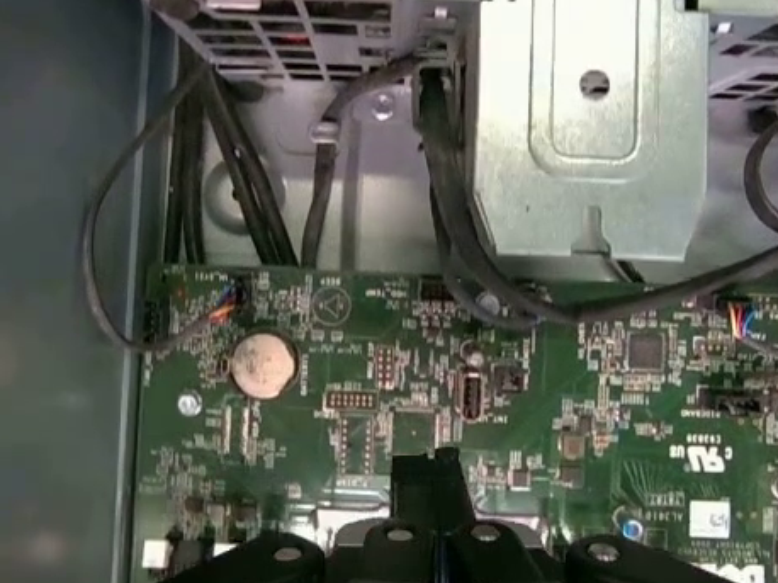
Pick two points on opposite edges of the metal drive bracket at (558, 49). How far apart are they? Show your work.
Actual span ≈ 4.7 cm
Edges: (478, 48), (706, 51)
Span in the image = √((706 - 478)² + (51 - 48)²) = 228 px
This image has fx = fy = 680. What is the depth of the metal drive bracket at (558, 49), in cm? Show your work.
Distance = focal length · actual span / span in the image = 680 · 4.7 / 228 = 14.0 cm
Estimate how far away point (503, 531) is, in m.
0.109
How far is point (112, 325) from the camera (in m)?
0.183
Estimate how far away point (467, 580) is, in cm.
9.6
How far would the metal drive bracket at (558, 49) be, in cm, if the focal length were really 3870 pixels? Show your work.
Distance = focal length · actual span / span in the image = 3870 · 4.7 / 228 = 79.8 cm
